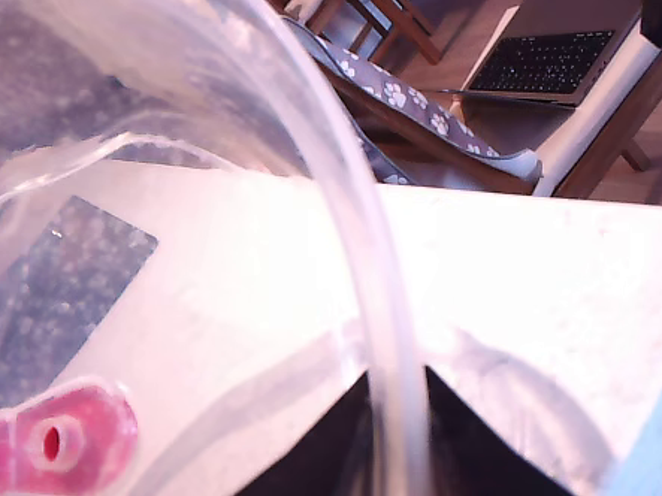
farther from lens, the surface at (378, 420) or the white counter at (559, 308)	The white counter at (559, 308).
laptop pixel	(568, 56)
